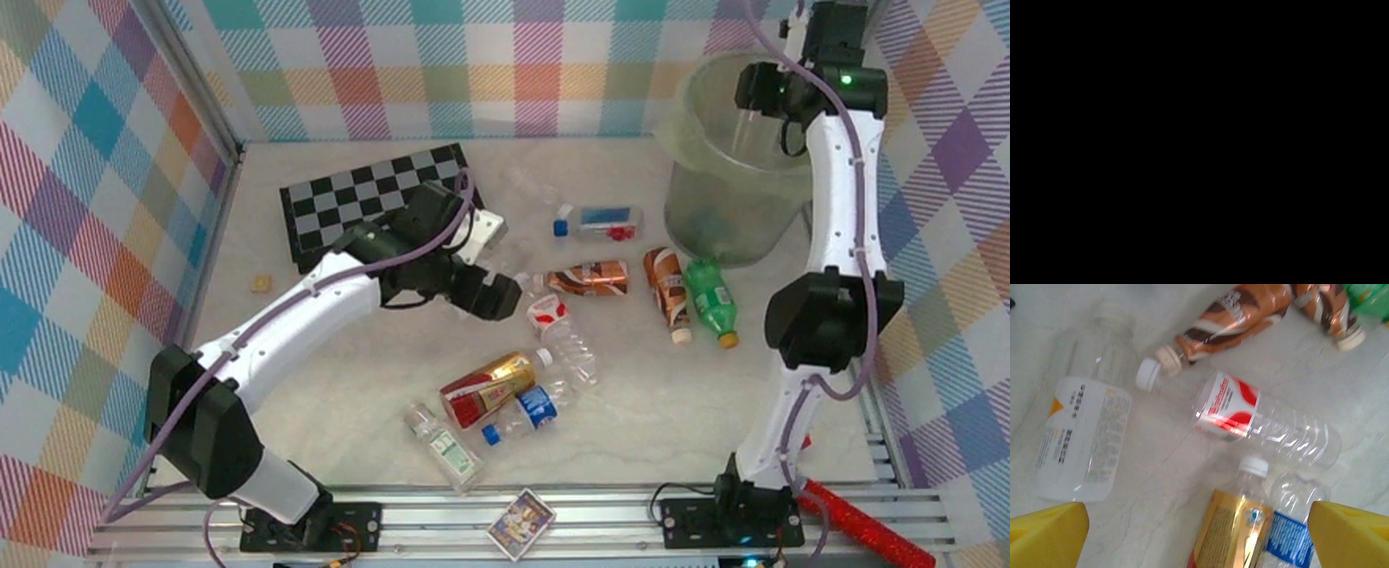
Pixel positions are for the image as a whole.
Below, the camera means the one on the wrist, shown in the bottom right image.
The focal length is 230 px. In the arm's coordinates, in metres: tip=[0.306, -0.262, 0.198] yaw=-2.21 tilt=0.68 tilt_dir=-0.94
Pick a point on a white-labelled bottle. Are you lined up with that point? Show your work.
White-labelled bottle: at (1084, 438)
Going straight down, the gripper lands at: (1160, 486)
Offset right in the picture ≈ -0.068 m
Offset up in the picture ≈ 0.044 m
Picture right, in the arm's axes = (cos(yaw), sin(yaw)) = (cos(-2.21), sin(-2.21)) = (-0.597, -0.803)
Picture up, in the arm's axes = (-sin(yaw), cos(yaw)) = (0.803, -0.597)
Move = offset right * picture right + offset up * picture up = -0.068 * (-0.597, -0.803) + 0.044 * (0.803, -0.597) = (0.076, 0.028) m
Target = tip + move = (0.306, -0.262) + (0.076, 0.028) = (0.382, -0.234) m
Distance to move = sqrt(0.076^2 + 0.028^2) = 0.081 m
Lined up (within 0.02 m)? 0.081 >= 0.02, so no
